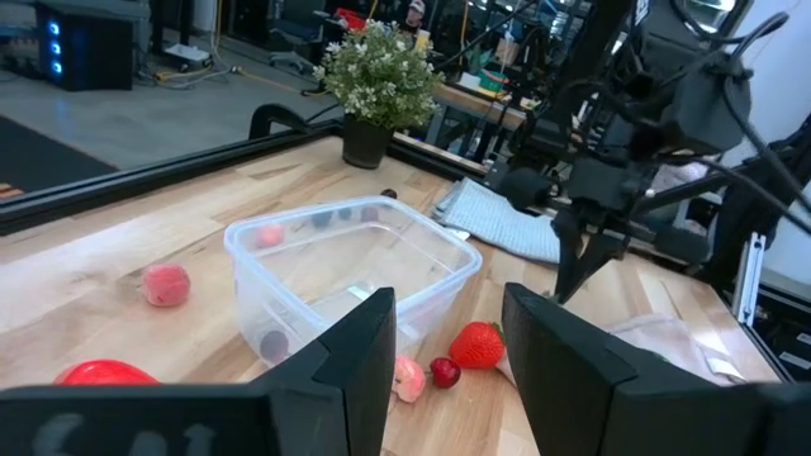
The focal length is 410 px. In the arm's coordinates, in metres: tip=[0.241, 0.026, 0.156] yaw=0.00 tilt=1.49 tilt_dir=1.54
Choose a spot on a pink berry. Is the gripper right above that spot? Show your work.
Pink berry: pixel (167, 284)
Where the gripper would land: below the image
Error right in the image ~ -0.145 m
Error up in the image ~ 0.157 m
Image right, in the arm's axes = (cos(yaw), sin(yaw)) = (cos(0.00), sin(0.00)) = (1.000, 0.000)
Image up, in the arm's axes = (-sin(yaw), cos(yaw)) = (0.000, 1.000)
Move = error right * image right + error up * image up = -0.145 * (1.000, 0.000) + 0.157 * (0.000, 1.000) = (-0.145, 0.157) m
Goal = tip + move = (0.241, 0.026) + (-0.145, 0.157) = (0.096, 0.183) m
Length of the move = sqrt((-0.145)**2 + 0.157**2) = 0.214 m
Lined up (within 0.02 m)? 0.214 >= 0.02, so no
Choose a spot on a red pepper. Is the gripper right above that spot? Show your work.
Red pepper: pixel (99, 371)
Where the gripper would land: below the image
Error right in the image ~ -0.124 m
Error up in the image ~ 0.053 m
Image right, in the arm's axes = (cos(yaw), sin(yaw)) = (cos(0.00), sin(0.00)) = (1.000, 0.000)
Image up, in the arm's axes = (-sin(yaw), cos(yaw)) = (0.000, 1.000)
Move = error right * image right + error up * image up = -0.124 * (1.000, 0.000) + 0.053 * (0.000, 1.000) = (-0.124, 0.053) m
Goal = tip + move = (0.241, 0.026) + (-0.124, 0.053) = (0.117, 0.079) m
Length of the move = sqrt((-0.124)**2 + 0.053**2) = 0.135 m
Lined up (within 0.02 m)? 0.135 >= 0.02, so no
